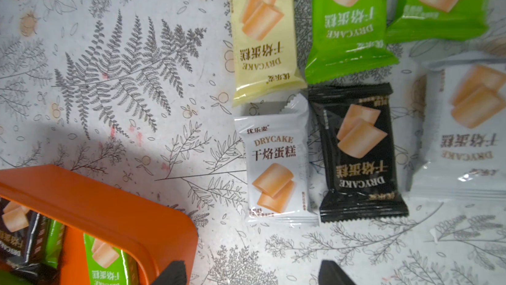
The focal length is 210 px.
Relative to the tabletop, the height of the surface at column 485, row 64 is 1.8 cm.
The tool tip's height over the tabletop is 7.2 cm.
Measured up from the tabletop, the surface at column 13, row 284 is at 3.0 cm.
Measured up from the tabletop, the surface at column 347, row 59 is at 1.6 cm.
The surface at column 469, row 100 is 1.7 cm above the tabletop.
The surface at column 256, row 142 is 1.7 cm above the tabletop.
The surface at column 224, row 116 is 0.0 cm above the tabletop.
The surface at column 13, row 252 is 3.2 cm above the tabletop.
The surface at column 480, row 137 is 1.5 cm above the tabletop.
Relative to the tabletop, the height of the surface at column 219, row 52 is 0.0 cm.
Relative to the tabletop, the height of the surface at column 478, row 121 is 1.6 cm.
